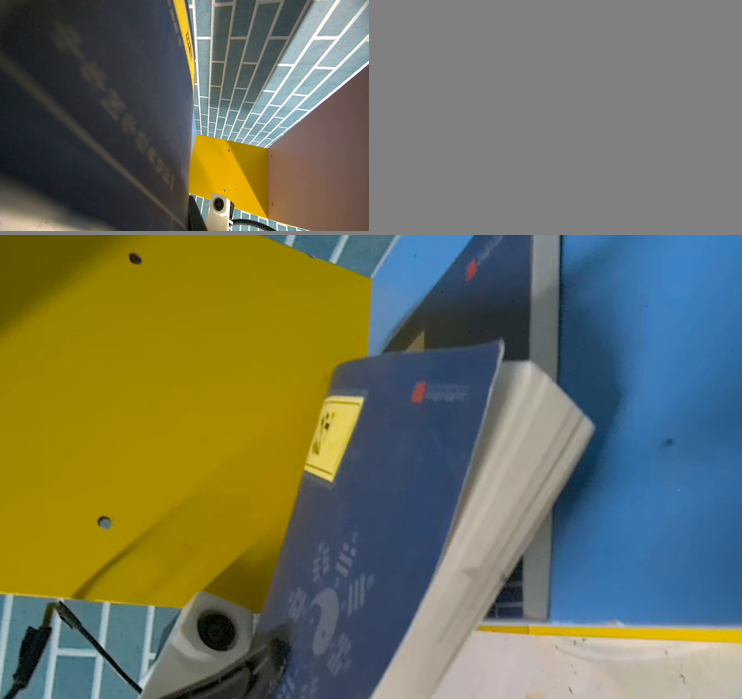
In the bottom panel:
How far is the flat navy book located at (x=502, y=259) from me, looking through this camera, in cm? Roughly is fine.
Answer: About 19 centimetres from the camera.
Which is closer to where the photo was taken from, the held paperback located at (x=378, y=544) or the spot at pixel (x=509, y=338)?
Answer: It's the held paperback located at (x=378, y=544).
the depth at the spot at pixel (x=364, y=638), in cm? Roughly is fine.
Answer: 14 centimetres, roughly.
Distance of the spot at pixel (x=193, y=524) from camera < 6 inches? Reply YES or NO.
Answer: NO
